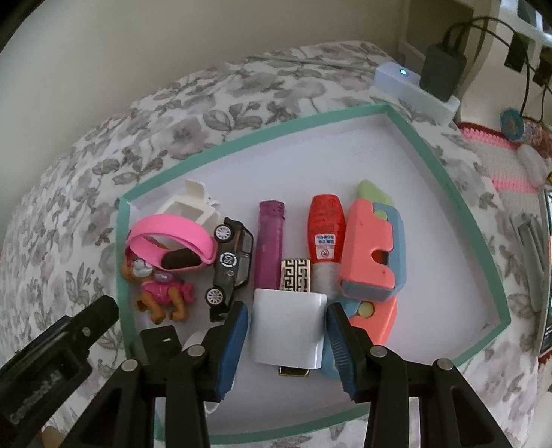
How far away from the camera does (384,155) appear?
7.80 inches

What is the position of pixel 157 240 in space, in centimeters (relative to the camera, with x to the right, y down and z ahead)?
(-9.8, 1.2, 17.1)

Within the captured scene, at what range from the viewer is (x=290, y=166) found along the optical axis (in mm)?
207

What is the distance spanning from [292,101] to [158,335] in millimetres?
274

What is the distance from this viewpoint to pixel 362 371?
0.063 metres

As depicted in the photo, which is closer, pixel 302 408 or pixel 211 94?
pixel 302 408

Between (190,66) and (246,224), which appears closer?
(246,224)

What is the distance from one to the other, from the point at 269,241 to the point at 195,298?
73mm

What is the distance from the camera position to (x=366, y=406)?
103 millimetres

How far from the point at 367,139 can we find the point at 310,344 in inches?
7.64

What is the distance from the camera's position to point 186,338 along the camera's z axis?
158mm

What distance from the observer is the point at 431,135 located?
207 mm

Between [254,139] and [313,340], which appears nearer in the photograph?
[313,340]

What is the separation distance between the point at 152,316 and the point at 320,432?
153 millimetres

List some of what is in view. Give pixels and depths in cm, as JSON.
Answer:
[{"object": "white charger", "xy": [287, 329], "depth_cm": 11.3}]

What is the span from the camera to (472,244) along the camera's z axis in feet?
0.445

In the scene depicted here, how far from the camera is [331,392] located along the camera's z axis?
0.411ft

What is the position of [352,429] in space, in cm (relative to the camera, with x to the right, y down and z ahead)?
(5.5, 14.7, 11.0)
